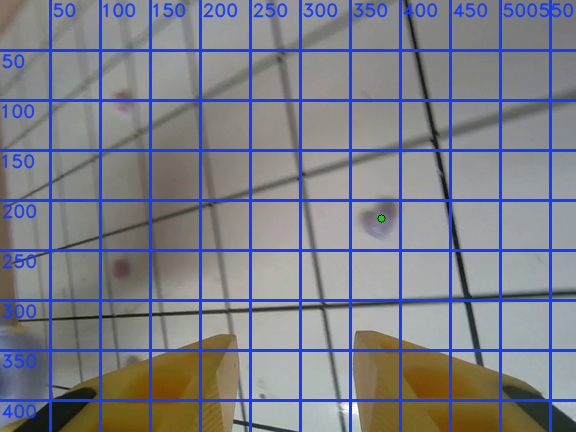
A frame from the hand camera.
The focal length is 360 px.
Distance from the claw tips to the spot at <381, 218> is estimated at 16.3 cm.
